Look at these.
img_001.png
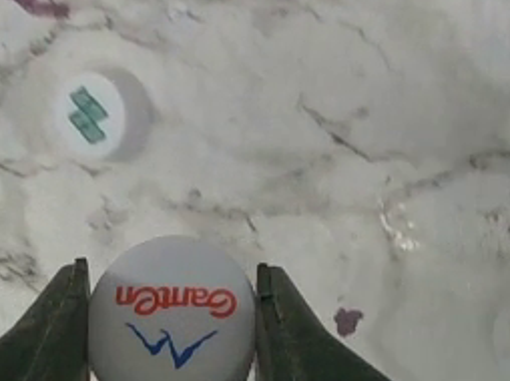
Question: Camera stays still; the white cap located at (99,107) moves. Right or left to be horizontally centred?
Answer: Right.

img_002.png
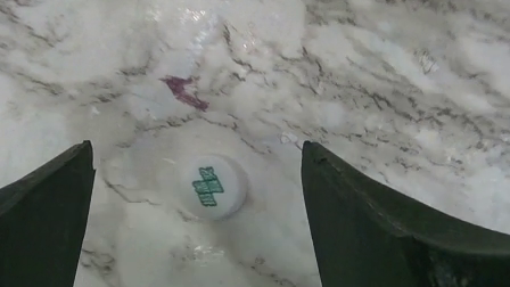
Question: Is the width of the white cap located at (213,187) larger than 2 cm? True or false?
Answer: True.

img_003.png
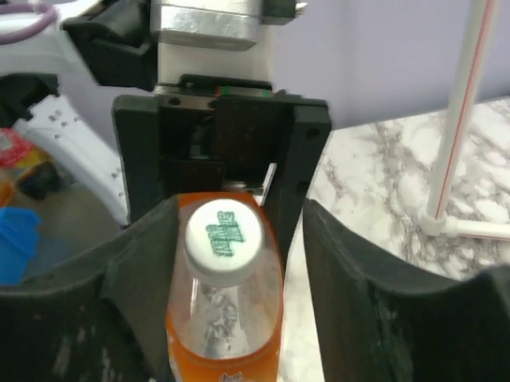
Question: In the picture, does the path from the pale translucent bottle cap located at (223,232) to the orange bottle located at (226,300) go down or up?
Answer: Down.

